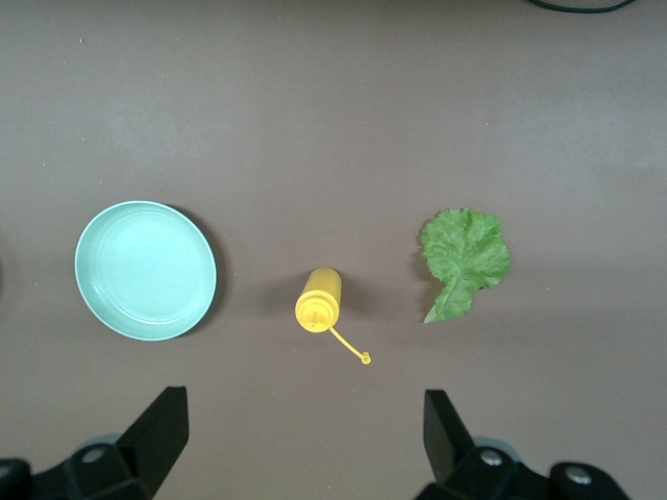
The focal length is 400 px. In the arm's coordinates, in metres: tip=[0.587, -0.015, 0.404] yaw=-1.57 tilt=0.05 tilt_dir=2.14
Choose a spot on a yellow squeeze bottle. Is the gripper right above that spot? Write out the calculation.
Yellow squeeze bottle: pixel (318, 304)
Spot straight below the gripper: (337, 253)
Gap right in the picture ≈ -0.016 m
Gap up in the picture ≈ -0.033 m
Picture right, in the arm's axes = (cos(yaw), sin(yaw)) = (cos(-1.57), sin(-1.57)) = (0.001, -1.000)
Picture up, in the arm's axes = (-sin(yaw), cos(yaw)) = (1.000, 0.001)
Move = gap right × picture right + gap up × picture up = -0.016 × (0.001, -1.000) + (-0.033) × (1.000, 0.001) = (-0.033, 0.016) m
Goal = tip + move = (0.587, -0.015) + (-0.033, 0.016) = (0.554, 0.001) m
Distance to move = √((-0.033)² + 0.016²) = 0.037 m
Lined up (within 0.02 m)? 0.037 ≥ 0.02, so no
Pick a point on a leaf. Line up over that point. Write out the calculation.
Leaf: pixel (466, 254)
Spot straight below the gripper: (337, 253)
Gap right in the picture ≈ 0.176 m
Gap up in the picture ≈ -0.001 m
Picture right, in the arm's axes = (cos(yaw), sin(yaw)) = (cos(-1.57), sin(-1.57)) = (0.001, -1.000)
Picture up, in the arm's axes = (-sin(yaw), cos(yaw)) = (1.000, 0.001)
Move = gap right × picture right + gap up × picture up = 0.176 × (0.001, -1.000) + (-0.001) × (1.000, 0.001) = (-0.001, -0.176) m
Goal = tip + move = (0.587, -0.015) + (-0.001, -0.176) = (0.586, -0.191) m
Distance to move = √((-0.001)² + (-0.176)²) = 0.176 m
Lined up before moving (within 0.02 m)? 0.176 ≥ 0.02, so no
